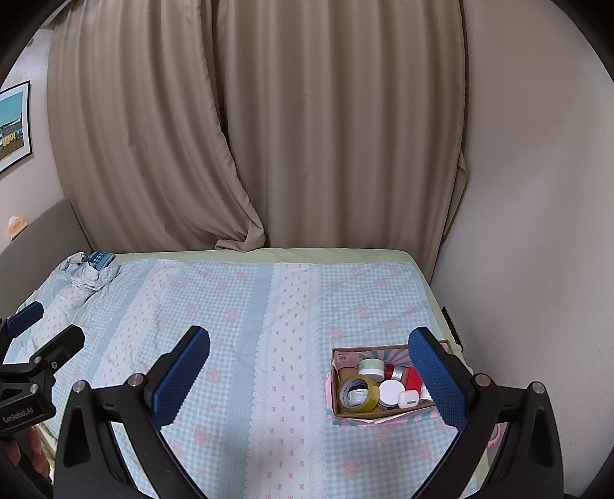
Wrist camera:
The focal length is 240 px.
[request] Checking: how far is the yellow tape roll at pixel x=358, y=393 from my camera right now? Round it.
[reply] Roughly 18 in.
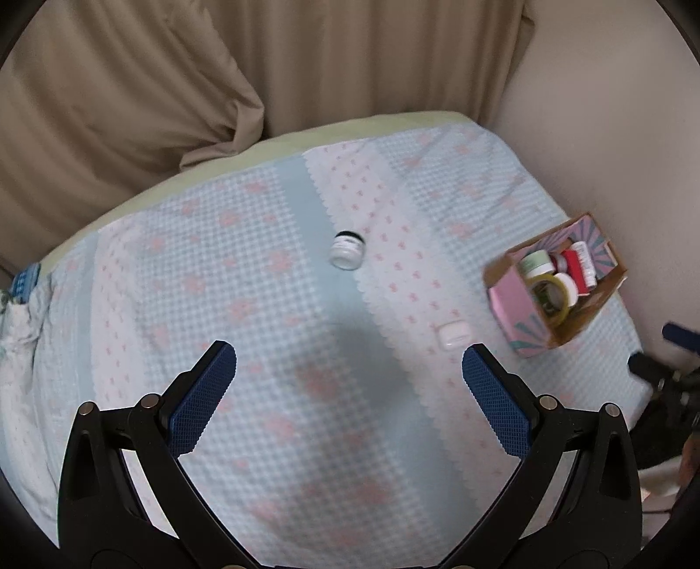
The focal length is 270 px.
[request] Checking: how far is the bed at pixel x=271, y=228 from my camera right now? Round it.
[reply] Roughly 20 in.
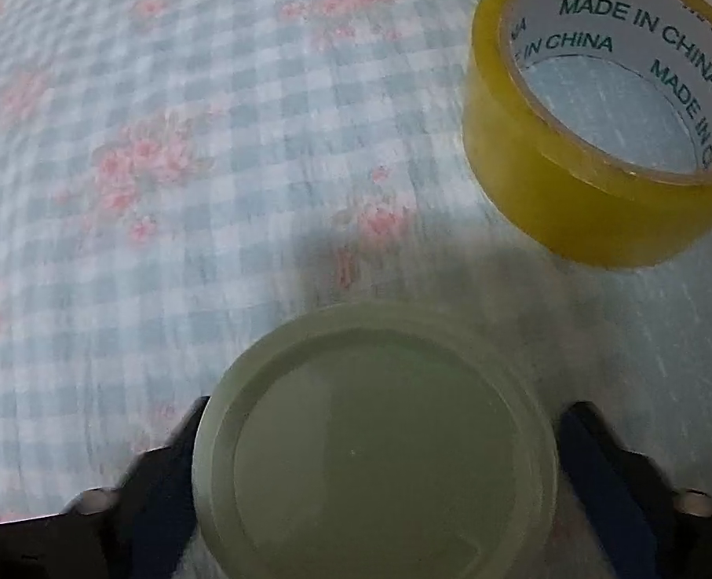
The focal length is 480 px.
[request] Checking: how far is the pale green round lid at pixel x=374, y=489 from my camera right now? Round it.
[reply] Roughly 3 in.
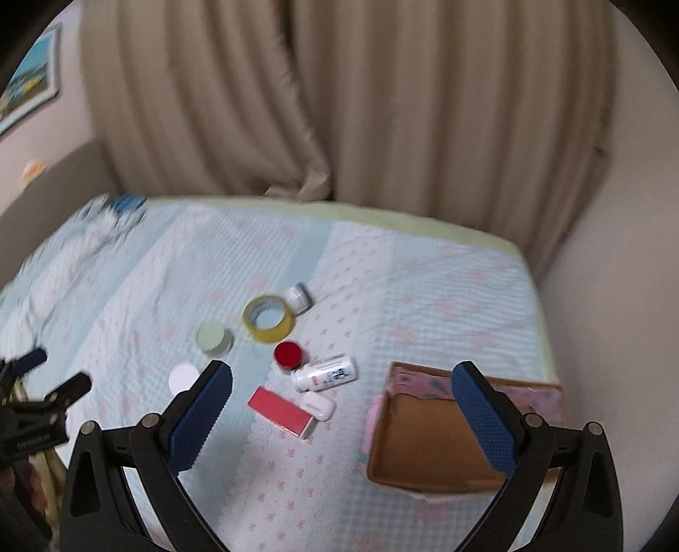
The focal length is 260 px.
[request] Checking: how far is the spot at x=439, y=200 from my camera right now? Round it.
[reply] Roughly 32 in.
